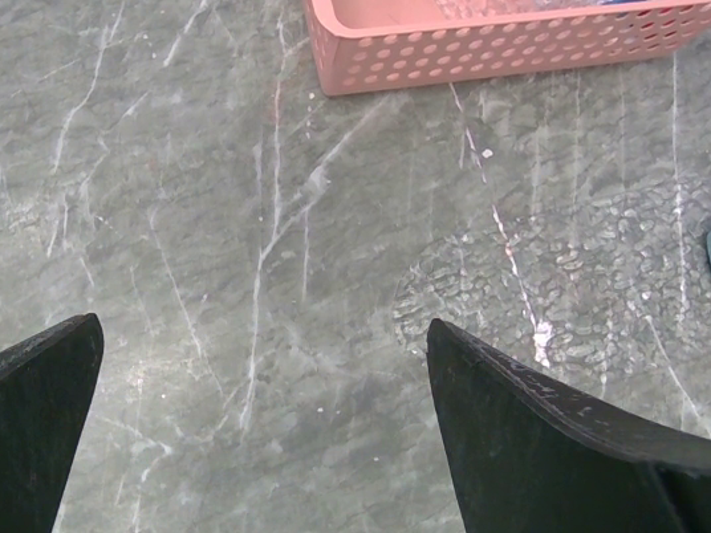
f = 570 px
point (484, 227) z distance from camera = 39.8cm
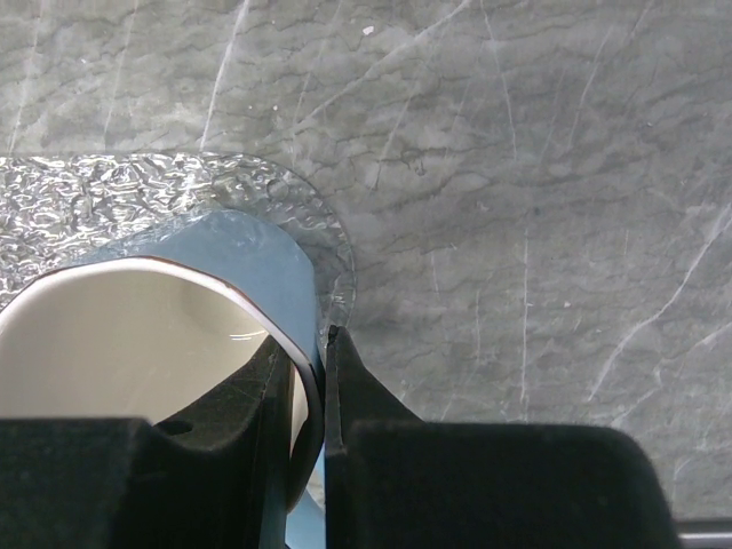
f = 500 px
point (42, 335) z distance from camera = 13.6cm
